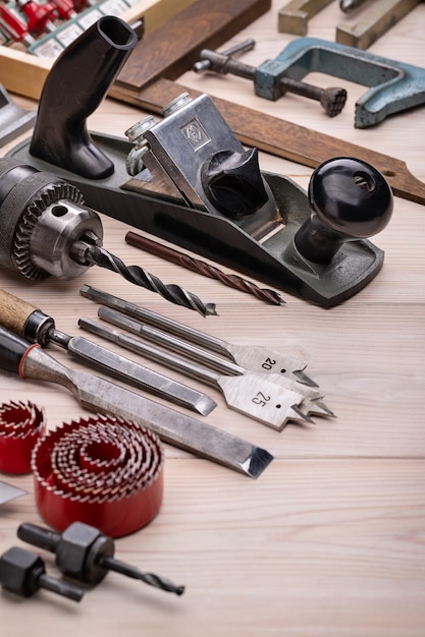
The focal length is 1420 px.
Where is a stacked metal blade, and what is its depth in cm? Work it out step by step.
Position in the image: (99, 475)
Opposite edges: (33, 472), (162, 477)
Apparent size = sqrt((162 - 33)^2 + (477 - 472)^2) = 129 px
Actual size ≈ 5.9 cm
Distance from the camera = focal length * actual size / apparent size = 1420 * 5.9 / 129 = 64.9 cm
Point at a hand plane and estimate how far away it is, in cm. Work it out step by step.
Position in the image: (224, 195)
Opposite edges: (35, 128), (380, 253)
Apparent size = sqrt((380 - 35)^2 + (253 - 128)^2) = 367 px
Actual size ≈ 20.8 cm
Distance from the camera = focal length * actual size / apparent size = 1420 * 20.8 / 367 = 80.5 cm
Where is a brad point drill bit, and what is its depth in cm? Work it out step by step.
Position in the image: (203, 269)
Opposite edges: (125, 236), (284, 301)
Apparent size = sqrt((284 - 125)^2 + (301 - 236)^2) = 172 px
Actual size ≈ 9.8 cm
Distance from the camera = focal length * actual size / apparent size = 1420 * 9.8 / 172 = 80.9 cm
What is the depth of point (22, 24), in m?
0.999
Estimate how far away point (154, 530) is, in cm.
65.4
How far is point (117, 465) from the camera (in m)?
0.645
